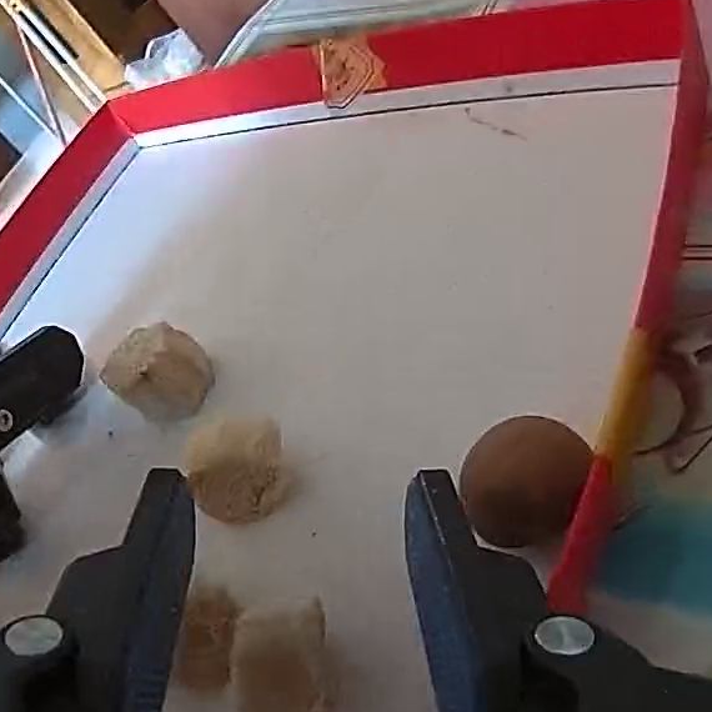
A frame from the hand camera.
How wide do my fingers need to spread to hold the beige walnut-like nut at (158, 367) (cm)?
Maybe 2.9 cm.
i need the depth for the brown round fruit at (526, 469)
(in cm)
It's 12.4 cm away.
What distance separates the brown round fruit at (526, 469) from the beige walnut-like nut at (158, 367) (cm)?
Best guess: 10.9 cm.
Can you tell how far the beige walnut-like nut at (158, 367) is from the camera (cm)?
Approximately 20.2 cm.
